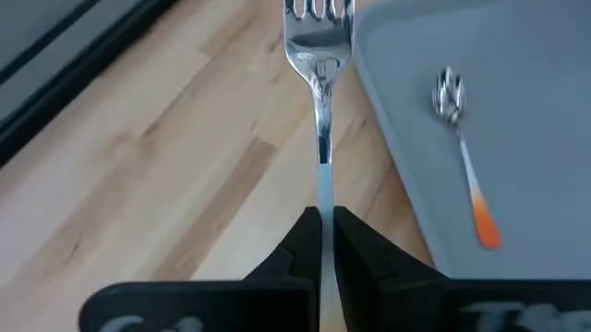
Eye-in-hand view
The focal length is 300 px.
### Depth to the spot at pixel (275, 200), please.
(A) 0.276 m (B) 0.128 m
A

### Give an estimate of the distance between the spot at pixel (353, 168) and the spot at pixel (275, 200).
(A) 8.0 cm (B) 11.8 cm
A

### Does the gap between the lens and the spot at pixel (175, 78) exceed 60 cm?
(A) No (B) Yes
A

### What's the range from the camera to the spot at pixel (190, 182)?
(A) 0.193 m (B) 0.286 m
B

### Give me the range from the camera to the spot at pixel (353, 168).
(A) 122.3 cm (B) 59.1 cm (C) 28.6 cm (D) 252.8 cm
C

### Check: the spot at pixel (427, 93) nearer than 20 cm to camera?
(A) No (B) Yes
A

